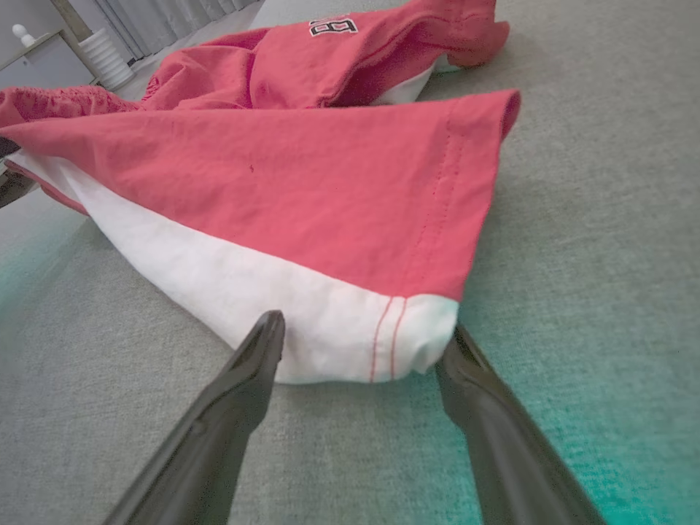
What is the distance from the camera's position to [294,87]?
178mm

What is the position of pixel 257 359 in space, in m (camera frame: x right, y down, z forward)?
(-0.023, 0.024, 0.086)

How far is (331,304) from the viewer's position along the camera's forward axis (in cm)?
10.4

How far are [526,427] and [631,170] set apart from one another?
0.326 feet

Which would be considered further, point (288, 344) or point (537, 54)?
point (537, 54)

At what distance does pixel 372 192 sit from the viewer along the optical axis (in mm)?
123

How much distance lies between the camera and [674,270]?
0.308ft

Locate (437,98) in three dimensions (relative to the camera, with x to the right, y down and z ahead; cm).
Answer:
(4.3, -8.0, 18.1)

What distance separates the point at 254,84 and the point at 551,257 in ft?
0.586

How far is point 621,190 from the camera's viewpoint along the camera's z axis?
0.374 ft

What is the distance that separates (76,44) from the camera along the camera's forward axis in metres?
2.406

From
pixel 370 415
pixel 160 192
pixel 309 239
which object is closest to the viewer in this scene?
pixel 370 415

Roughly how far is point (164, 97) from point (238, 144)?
0.373 feet

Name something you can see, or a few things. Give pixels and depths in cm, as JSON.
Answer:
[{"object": "garment", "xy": [351, 343], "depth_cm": 9.7}]

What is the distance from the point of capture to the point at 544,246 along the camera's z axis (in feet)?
0.363

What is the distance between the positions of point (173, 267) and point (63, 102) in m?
0.164

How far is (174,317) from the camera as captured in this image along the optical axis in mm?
147
